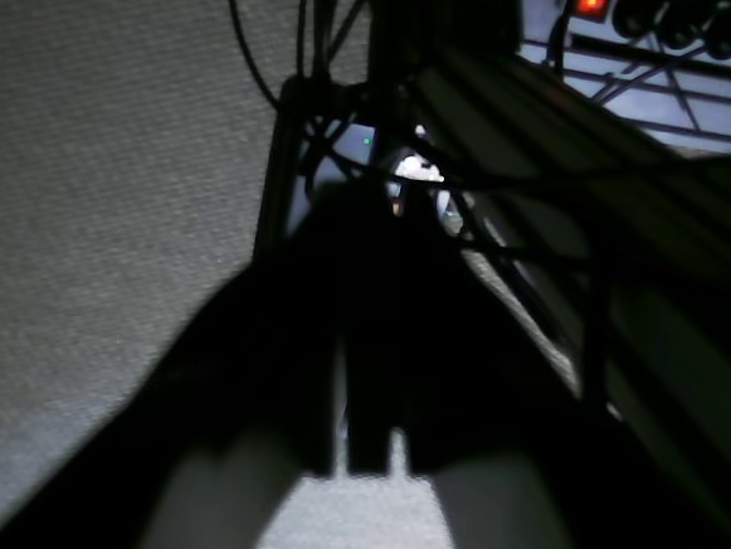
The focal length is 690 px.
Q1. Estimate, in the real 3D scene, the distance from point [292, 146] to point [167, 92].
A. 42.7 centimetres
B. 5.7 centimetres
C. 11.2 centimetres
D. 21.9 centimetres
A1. C. 11.2 centimetres

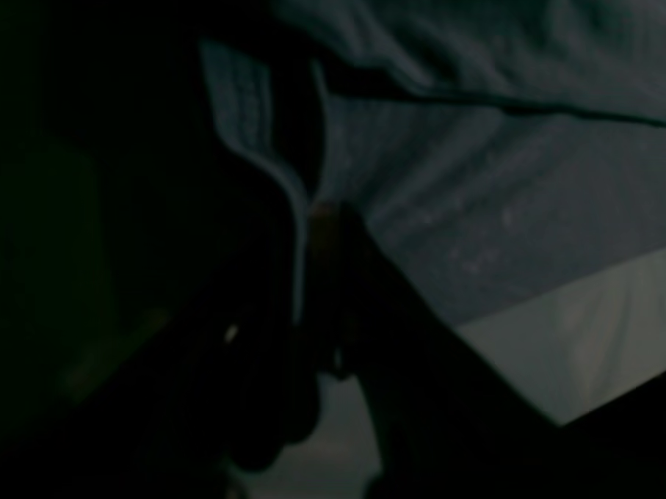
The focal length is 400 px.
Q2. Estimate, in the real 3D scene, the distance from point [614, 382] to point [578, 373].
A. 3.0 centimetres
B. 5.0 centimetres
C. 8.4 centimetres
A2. B. 5.0 centimetres

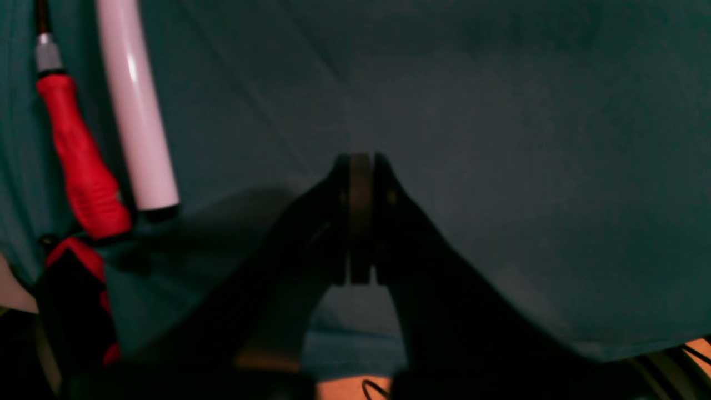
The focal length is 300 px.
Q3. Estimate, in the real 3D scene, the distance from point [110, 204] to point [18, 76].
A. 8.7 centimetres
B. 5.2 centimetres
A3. A. 8.7 centimetres

